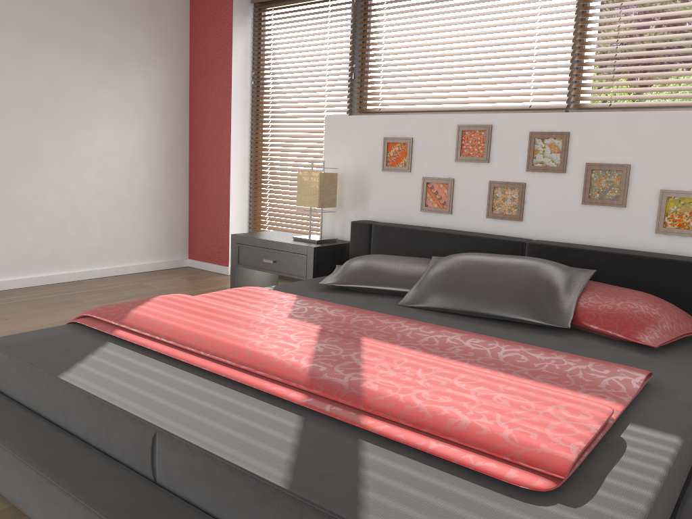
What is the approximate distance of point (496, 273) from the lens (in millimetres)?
2450

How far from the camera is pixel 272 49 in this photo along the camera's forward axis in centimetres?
444

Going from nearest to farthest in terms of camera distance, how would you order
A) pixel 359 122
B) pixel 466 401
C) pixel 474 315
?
pixel 466 401 → pixel 474 315 → pixel 359 122

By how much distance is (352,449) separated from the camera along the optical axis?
1254mm

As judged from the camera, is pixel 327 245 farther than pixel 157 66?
No

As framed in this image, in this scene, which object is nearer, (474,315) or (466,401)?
(466,401)

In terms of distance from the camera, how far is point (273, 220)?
4.59m

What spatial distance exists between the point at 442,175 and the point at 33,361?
2.34 m

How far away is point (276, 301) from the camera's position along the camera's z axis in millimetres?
2427

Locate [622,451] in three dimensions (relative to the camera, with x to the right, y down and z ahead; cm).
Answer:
(60, 42, 131)

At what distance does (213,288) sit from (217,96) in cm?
151

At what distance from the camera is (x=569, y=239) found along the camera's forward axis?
2.99m

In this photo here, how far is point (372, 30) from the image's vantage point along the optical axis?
13.0 ft

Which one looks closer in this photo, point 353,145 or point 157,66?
point 353,145

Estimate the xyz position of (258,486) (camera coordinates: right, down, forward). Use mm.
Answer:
(-164, 426, 1125)

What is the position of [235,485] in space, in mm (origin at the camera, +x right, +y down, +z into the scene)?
(-214, 438, 1161)

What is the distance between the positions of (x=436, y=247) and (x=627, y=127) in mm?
1086

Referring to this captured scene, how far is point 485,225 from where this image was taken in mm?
3252

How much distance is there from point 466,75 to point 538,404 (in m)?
2.63

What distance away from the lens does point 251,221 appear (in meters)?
4.75

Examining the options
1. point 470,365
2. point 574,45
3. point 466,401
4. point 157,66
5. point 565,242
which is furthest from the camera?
point 157,66

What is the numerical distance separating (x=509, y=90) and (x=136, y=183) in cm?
277

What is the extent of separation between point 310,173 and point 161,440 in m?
2.46
